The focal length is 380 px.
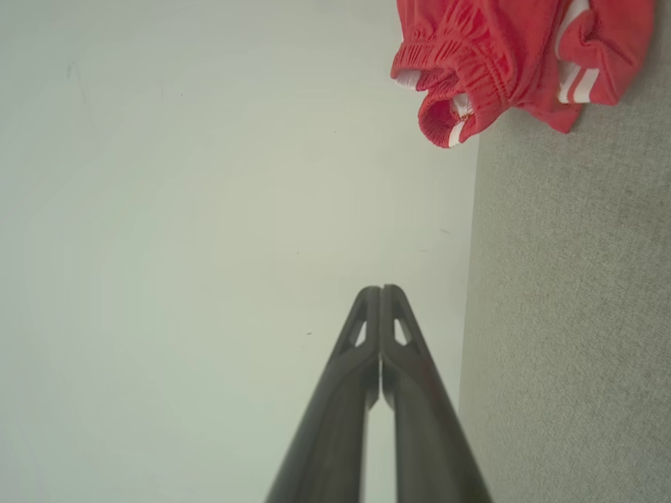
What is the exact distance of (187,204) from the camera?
0.60 metres

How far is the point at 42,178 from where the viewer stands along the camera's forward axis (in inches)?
22.92

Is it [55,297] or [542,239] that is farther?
[55,297]

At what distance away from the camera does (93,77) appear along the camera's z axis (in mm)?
540

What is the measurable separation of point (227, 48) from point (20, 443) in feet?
2.48

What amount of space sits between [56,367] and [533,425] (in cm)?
73.7

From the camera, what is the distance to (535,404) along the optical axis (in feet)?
0.81

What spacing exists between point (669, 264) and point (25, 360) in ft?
2.79

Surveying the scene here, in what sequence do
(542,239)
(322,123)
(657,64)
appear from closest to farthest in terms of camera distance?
(657,64)
(542,239)
(322,123)

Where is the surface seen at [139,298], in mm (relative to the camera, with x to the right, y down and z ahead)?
(-309, 77, 641)

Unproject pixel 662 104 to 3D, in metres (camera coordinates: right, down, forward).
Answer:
(0.137, -0.064, 0.142)

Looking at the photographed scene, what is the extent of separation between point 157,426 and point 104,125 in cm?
49.7

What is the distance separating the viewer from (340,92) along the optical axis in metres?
0.56

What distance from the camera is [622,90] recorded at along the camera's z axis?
0.482 ft

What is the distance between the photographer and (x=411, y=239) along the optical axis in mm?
609

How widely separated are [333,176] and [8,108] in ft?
1.41

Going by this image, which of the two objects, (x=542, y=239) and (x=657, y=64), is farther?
(x=542, y=239)

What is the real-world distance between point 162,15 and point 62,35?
0.422ft

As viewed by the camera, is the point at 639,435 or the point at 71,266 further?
the point at 71,266

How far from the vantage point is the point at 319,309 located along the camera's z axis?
657mm

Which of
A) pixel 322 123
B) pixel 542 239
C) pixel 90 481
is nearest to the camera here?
pixel 542 239

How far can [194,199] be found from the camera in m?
0.61

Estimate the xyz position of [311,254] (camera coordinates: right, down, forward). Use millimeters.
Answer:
(-37, 6, 633)
